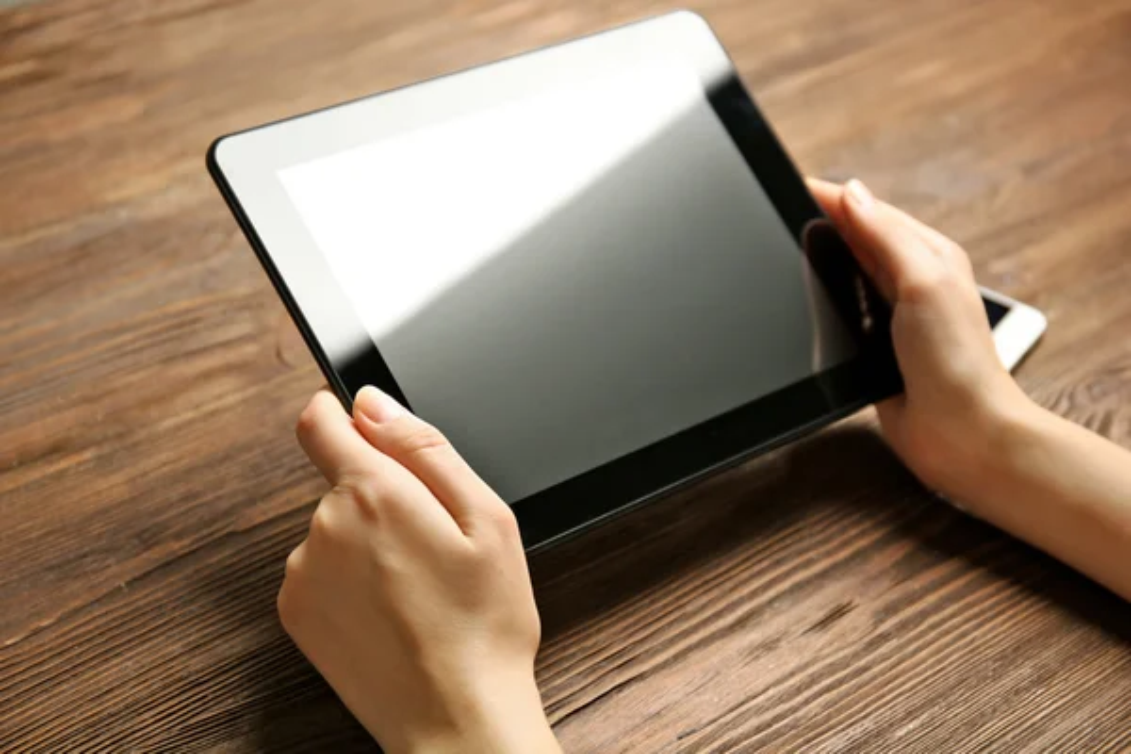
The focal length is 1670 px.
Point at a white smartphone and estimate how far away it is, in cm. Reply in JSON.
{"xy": [1013, 327], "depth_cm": 73.5}
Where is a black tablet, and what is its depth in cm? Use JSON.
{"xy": [570, 268], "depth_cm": 64.5}
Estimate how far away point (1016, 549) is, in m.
0.661
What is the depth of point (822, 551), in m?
0.652
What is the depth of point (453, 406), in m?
0.600
